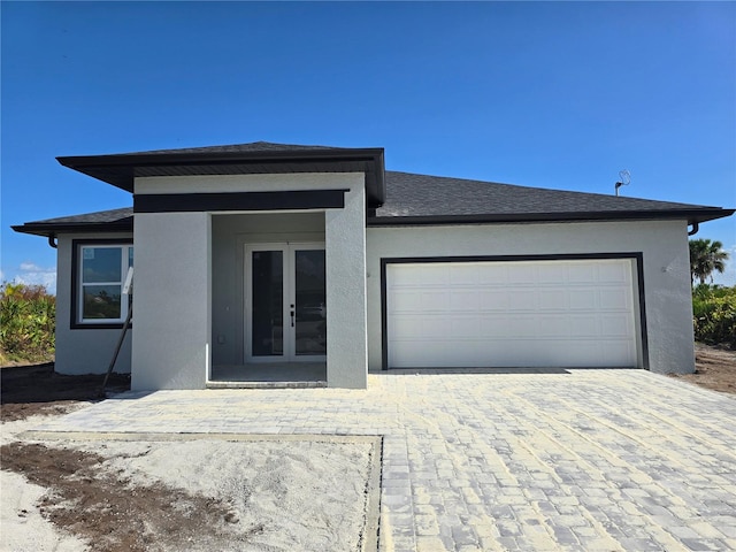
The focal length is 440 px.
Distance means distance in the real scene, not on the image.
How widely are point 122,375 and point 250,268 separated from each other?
135 inches

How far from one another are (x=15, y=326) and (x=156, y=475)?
38.1 feet

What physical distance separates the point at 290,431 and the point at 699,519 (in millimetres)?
3902

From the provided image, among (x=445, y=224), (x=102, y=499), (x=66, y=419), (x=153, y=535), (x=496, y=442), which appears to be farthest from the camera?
(x=445, y=224)

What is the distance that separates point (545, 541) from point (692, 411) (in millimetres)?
4638

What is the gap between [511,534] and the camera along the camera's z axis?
2977 mm

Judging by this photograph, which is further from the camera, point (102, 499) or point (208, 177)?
point (208, 177)

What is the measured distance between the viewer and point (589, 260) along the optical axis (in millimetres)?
9508

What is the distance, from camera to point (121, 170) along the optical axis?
7371 mm

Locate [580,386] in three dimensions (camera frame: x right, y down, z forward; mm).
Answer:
(3659, 1914, 7594)

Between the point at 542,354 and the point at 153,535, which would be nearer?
the point at 153,535

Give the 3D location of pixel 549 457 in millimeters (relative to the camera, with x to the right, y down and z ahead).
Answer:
(1804, 1804, 4387)

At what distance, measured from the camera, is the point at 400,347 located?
963 cm

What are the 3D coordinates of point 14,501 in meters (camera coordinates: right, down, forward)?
(-2.89, 1.85, 3.60)

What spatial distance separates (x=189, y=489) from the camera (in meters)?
3.80

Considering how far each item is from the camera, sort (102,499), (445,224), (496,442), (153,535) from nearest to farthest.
1. (153,535)
2. (102,499)
3. (496,442)
4. (445,224)

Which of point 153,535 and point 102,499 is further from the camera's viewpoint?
point 102,499

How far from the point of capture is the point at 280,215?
9.52 m

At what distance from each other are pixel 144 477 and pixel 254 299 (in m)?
5.95

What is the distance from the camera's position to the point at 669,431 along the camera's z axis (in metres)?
5.18

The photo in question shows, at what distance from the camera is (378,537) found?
9.73ft

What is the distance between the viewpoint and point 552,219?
924cm

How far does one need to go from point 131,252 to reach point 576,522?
978 centimetres
